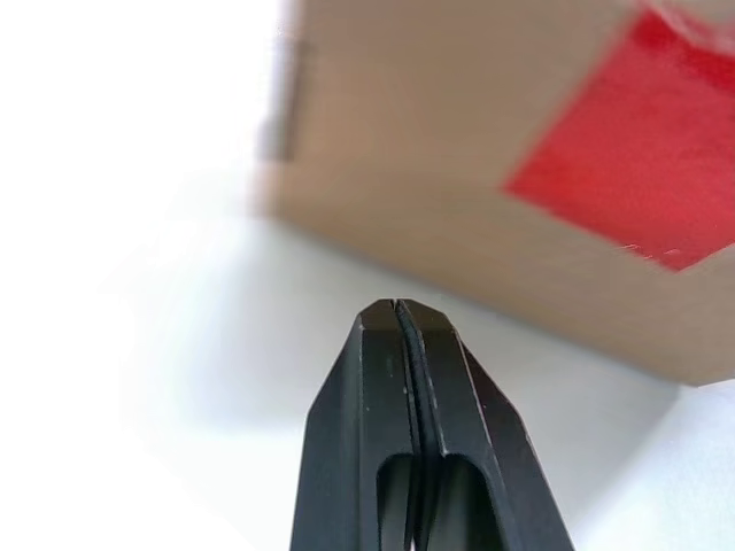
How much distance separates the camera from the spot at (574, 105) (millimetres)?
From the viewpoint of this photo, the spot at (574, 105) is 78 millimeters away.

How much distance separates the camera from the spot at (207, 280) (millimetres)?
From the viewpoint of this photo, the spot at (207, 280) is 121 millimeters away.

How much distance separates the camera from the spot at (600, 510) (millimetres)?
From the viewpoint of this photo, the spot at (600, 510) is 120 millimeters away.

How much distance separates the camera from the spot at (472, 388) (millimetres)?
From the viewpoint of this photo, the spot at (472, 388) is 66 millimeters away.

